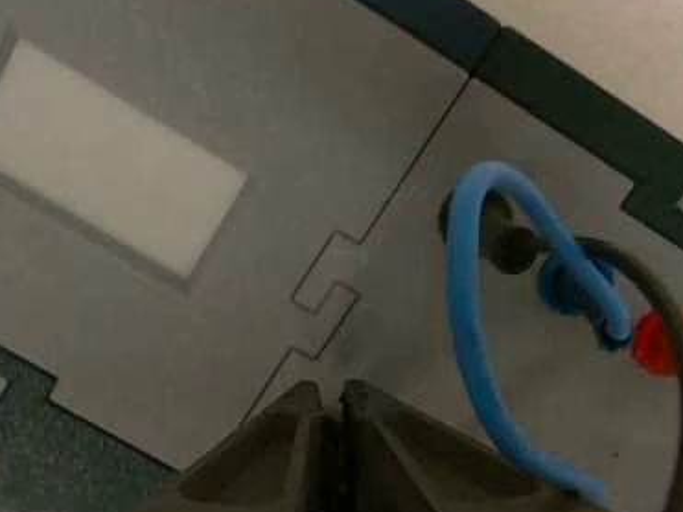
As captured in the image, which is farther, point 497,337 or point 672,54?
point 672,54

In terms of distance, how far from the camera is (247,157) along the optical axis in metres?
0.15

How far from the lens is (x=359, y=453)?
120 millimetres

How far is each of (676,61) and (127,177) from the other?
16.4 centimetres

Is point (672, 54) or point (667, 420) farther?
point (672, 54)

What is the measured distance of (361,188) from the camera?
14.8 centimetres

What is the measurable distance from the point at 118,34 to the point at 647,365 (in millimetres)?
118

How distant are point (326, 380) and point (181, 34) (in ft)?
0.24

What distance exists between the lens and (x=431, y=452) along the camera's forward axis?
0.10 m

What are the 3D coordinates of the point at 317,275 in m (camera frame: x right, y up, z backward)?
(-0.005, -0.004, -0.152)

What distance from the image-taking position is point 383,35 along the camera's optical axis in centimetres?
14.1

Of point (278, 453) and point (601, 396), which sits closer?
point (278, 453)

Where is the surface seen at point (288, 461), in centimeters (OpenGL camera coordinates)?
(-0.7, -2.7, -10.0)

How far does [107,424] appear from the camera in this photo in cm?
15.9

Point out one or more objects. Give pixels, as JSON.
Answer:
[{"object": "blue plug", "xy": [566, 288]}]

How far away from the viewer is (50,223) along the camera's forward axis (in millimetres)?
148

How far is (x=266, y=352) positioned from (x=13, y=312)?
0.168 feet

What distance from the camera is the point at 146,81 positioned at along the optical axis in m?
0.14
